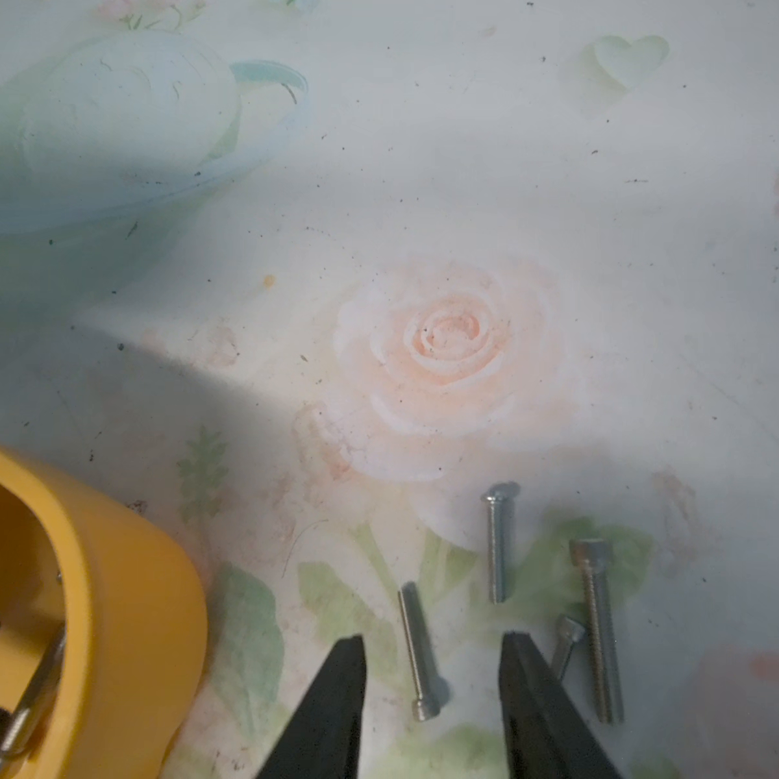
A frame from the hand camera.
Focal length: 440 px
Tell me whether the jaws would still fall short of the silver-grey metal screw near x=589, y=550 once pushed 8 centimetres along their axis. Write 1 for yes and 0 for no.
0
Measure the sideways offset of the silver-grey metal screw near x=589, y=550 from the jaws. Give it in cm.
Probably 5.4 centimetres right.
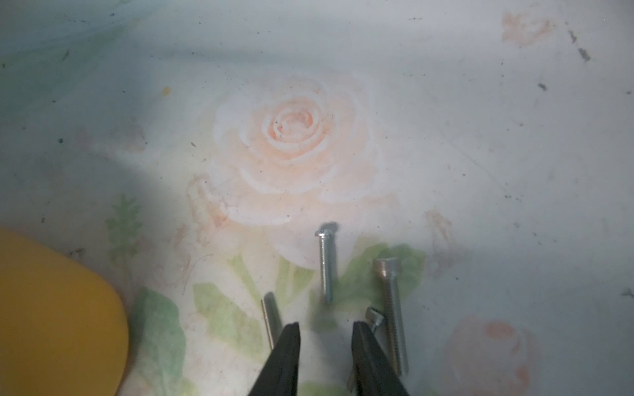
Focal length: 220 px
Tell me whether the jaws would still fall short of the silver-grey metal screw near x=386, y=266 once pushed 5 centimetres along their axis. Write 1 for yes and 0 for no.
0
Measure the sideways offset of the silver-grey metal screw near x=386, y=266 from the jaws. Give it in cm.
Probably 3.1 centimetres right.
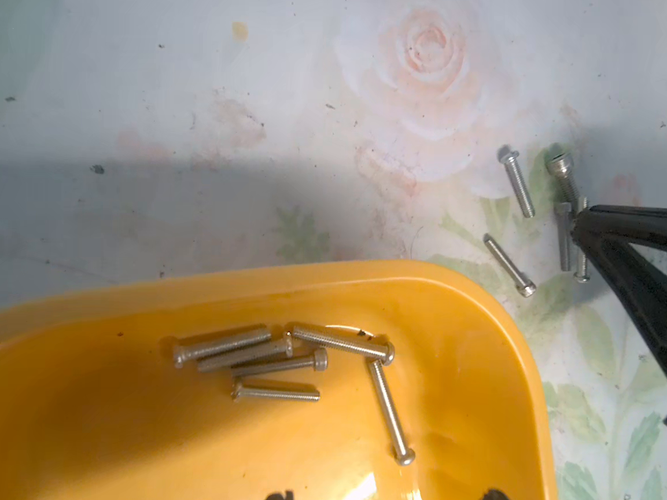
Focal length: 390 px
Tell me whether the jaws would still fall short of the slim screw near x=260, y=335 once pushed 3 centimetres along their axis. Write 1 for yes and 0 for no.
1
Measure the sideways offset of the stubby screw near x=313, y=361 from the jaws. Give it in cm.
Probably 2.8 centimetres left.
